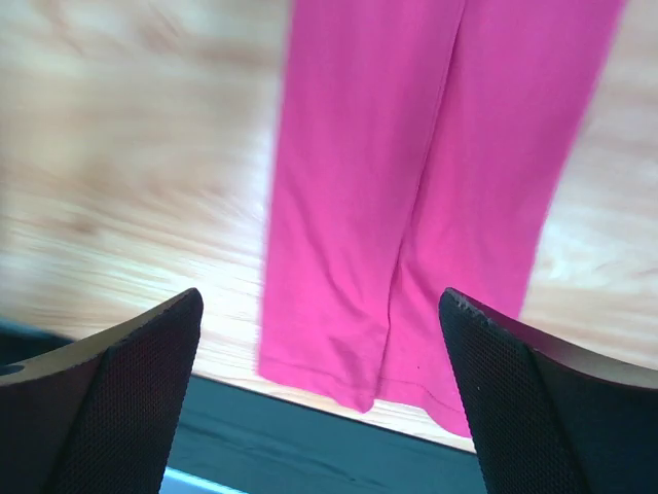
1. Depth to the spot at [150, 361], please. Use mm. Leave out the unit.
105
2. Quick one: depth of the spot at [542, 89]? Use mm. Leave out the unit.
223
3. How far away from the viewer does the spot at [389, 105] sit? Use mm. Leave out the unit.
240
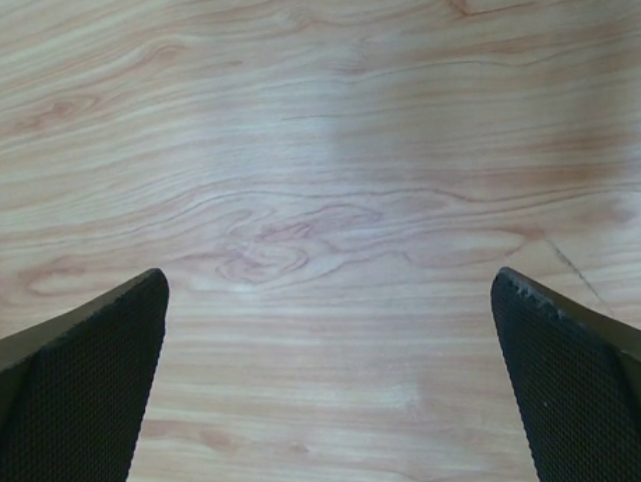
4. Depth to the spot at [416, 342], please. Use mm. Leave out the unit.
218
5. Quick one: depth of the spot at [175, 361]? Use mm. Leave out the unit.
276
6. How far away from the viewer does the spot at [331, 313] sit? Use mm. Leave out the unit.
228
